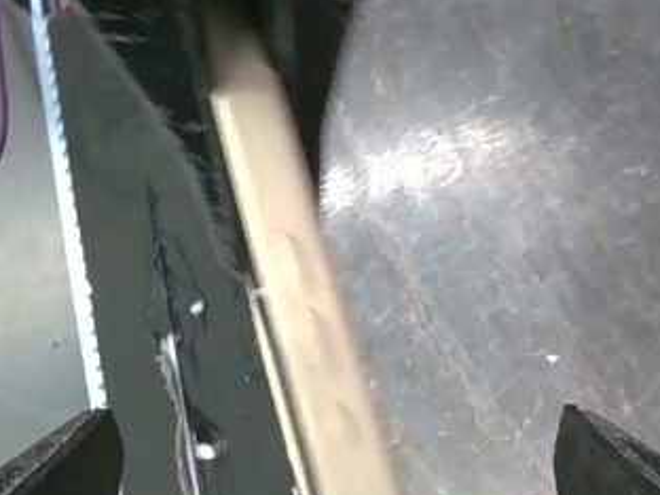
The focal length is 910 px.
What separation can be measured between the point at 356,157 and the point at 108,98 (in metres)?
0.16

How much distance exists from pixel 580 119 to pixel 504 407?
0.465ft

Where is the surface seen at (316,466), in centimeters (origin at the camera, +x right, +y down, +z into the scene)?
(-0.2, 3.2, 13.1)

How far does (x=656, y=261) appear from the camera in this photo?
0.41 metres

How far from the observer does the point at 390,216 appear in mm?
471

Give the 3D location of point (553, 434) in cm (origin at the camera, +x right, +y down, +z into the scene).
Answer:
(10.7, 9.0, 42.8)

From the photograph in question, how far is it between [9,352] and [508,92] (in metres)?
0.34

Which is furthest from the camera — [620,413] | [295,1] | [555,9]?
[555,9]

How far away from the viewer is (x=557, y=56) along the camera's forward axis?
0.44 metres

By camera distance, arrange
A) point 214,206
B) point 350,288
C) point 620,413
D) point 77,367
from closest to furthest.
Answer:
point 214,206, point 620,413, point 350,288, point 77,367

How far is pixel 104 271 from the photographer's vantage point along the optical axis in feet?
1.78

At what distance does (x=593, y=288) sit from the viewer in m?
0.42

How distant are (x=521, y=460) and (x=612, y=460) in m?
0.33

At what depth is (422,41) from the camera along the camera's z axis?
18.52 inches

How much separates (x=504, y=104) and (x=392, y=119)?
0.06 meters

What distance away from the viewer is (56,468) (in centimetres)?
11.6

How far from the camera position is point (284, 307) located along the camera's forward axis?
0.469ft

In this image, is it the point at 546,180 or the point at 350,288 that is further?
the point at 350,288

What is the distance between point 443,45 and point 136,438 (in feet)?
0.91

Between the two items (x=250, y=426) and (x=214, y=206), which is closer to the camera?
(x=214, y=206)

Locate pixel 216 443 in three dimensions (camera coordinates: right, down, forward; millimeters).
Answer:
(-63, 109, 502)

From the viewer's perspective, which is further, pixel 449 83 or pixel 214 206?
pixel 449 83

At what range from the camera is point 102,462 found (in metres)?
0.14
